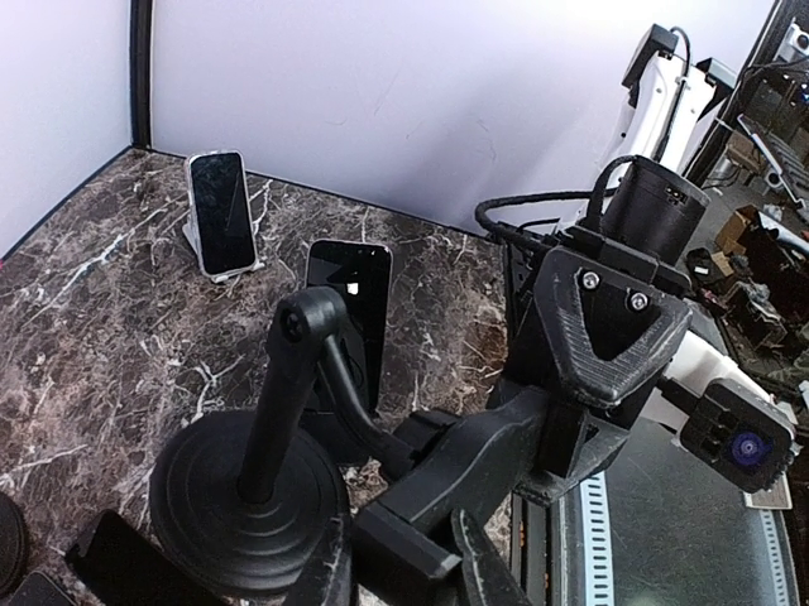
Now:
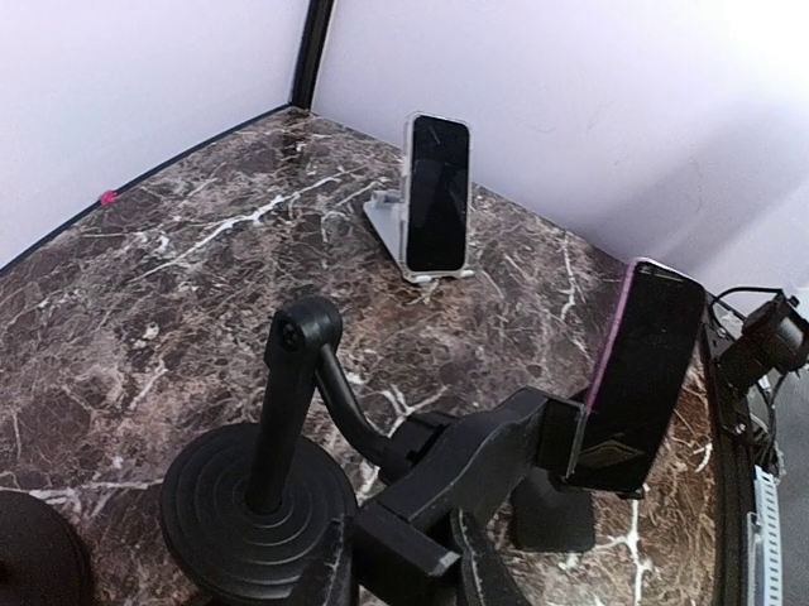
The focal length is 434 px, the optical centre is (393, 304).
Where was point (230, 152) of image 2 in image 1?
[82, 205]
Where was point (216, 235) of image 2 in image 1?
[76, 278]
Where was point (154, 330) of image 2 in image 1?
[42, 357]
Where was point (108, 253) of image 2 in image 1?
[4, 309]
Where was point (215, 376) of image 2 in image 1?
[84, 380]
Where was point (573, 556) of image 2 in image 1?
[352, 468]
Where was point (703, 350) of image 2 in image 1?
[507, 285]
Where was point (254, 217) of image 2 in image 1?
[102, 257]
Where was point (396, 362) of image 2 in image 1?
[204, 345]
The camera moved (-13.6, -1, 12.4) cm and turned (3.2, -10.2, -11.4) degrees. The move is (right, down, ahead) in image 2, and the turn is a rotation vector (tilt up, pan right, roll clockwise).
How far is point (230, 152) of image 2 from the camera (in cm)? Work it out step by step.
Same point in image 1: (82, 205)
Lens distortion: too large to triangulate
Estimated depth ≈ 49.9 cm
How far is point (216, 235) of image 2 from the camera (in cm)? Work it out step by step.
Same point in image 1: (76, 278)
Lens distortion: too large to triangulate
Estimated depth ≈ 39.2 cm
